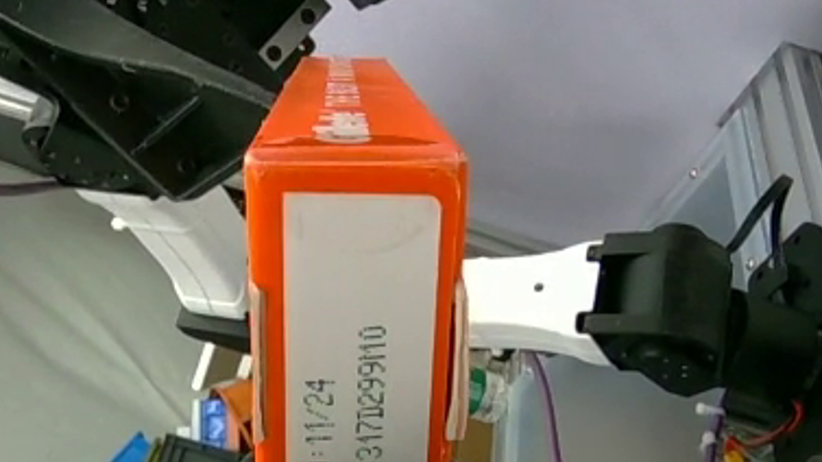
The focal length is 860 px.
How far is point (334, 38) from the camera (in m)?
0.74
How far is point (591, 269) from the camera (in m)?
0.52
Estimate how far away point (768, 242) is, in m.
0.61
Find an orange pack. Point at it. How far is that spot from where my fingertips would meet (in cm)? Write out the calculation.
Where the fingertips would meet: pixel (338, 449), depth ≈ 14.9 cm
Orange pack: pixel (356, 179), depth ≈ 8.9 cm
Ahead = object depth − fingertip depth = 8.9 − 14.9 = -6.0 cm
Right of the fingertips ≈ 0.3 cm
Down from the fingertips ≈ -3.6 cm
Straight-line distance = √(ahead² + right² + down²) = √((-6.0)² + 0.3² + (-3.6)²) = 7.0 cm
